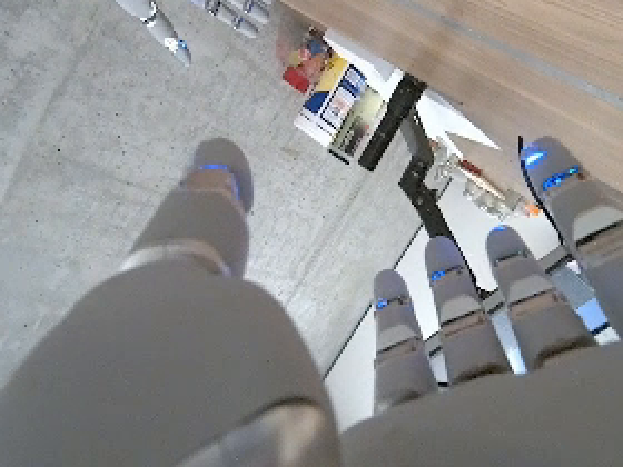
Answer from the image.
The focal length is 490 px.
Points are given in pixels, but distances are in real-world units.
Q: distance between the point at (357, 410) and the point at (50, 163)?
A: approximately 190.6cm
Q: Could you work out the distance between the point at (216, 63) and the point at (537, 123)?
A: approximately 83.3cm
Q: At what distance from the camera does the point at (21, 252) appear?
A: approximately 114.1cm
